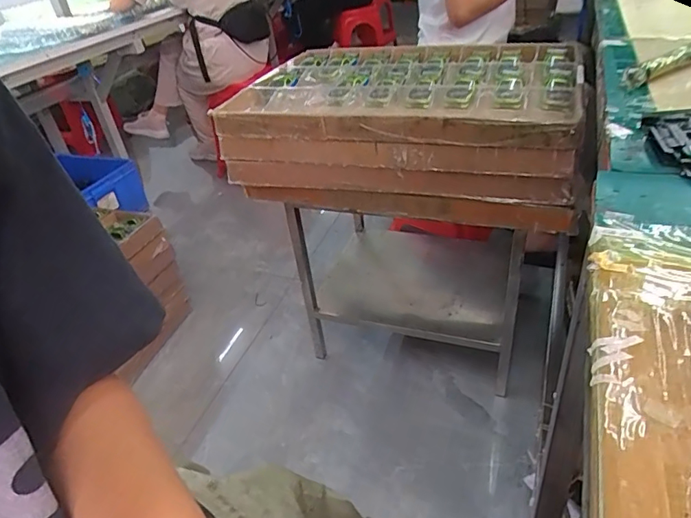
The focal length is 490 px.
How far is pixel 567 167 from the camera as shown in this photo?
0.755m

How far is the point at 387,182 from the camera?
870 mm

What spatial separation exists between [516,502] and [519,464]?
76 mm

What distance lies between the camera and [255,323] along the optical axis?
1459 mm

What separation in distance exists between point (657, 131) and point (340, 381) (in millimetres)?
971

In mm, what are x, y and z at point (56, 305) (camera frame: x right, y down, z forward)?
(-141, 23, 238)

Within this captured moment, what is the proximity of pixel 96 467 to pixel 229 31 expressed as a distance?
173.9cm

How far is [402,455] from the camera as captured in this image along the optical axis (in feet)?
3.577

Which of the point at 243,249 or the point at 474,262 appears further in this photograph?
the point at 243,249

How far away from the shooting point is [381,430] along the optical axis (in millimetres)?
1137

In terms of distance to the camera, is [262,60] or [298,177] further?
[262,60]

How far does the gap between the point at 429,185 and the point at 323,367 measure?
640mm

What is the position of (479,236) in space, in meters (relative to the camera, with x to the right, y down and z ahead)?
(0.378, -0.063, 1.368)

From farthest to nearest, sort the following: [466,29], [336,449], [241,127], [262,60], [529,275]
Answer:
[262,60]
[529,275]
[466,29]
[336,449]
[241,127]

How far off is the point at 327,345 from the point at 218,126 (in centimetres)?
67.7

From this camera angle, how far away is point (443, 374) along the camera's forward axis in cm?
123.7

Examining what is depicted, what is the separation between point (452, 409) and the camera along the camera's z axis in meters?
1.164

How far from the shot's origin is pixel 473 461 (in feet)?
3.448

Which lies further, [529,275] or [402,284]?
[529,275]

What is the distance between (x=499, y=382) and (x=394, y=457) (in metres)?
0.311

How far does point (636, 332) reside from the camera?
0.789 ft

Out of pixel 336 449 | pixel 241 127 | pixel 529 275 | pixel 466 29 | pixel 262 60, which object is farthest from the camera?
pixel 262 60

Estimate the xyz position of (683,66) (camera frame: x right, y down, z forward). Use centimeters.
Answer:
(37.2, -21.2, 53.6)
